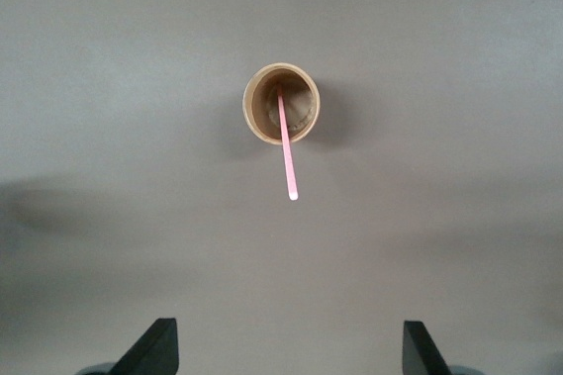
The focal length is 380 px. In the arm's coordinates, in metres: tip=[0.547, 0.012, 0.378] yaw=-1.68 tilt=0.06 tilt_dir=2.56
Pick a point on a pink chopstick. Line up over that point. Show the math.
Pink chopstick: pixel (289, 163)
Where the gripper would land: (316, 186)
Gap right in the picture ≈ -0.020 m
Gap up in the picture ≈ 0.049 m
Picture right, in the arm's axes = (cos(yaw), sin(yaw)) = (cos(-1.68), sin(-1.68)) = (-0.109, -0.994)
Picture up, in the arm's axes = (-sin(yaw), cos(yaw)) = (0.994, -0.109)
Move = gap right × picture right + gap up × picture up = -0.020 × (-0.109, -0.994) + 0.049 × (0.994, -0.109) = (0.051, 0.015) m
New position = tip + move = (0.547, 0.012) + (0.051, 0.015) = (0.598, 0.027) m
Length of the move = √(0.051² + 0.015²) = 0.053 m
Lined up already (within 0.02 m)? 0.053 ≥ 0.02, so no
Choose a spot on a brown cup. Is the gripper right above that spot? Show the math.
Brown cup: pixel (302, 103)
Where the gripper would land: (316, 186)
Gap right in the picture ≈ -0.017 m
Gap up in the picture ≈ 0.114 m
Picture right, in the arm's axes = (cos(yaw), sin(yaw)) = (cos(-1.68), sin(-1.68)) = (-0.109, -0.994)
Picture up, in the arm's axes = (-sin(yaw), cos(yaw)) = (0.994, -0.109)
Move = gap right × picture right + gap up × picture up = -0.017 × (-0.109, -0.994) + 0.114 × (0.994, -0.109) = (0.115, 0.004) m
New position = tip + move = (0.547, 0.012) + (0.115, 0.004) = (0.662, 0.016) m
Length of the move = √(0.115² + 0.004²) = 0.115 m
Lined up (within 0.02 m)? 0.115 ≥ 0.02, so no
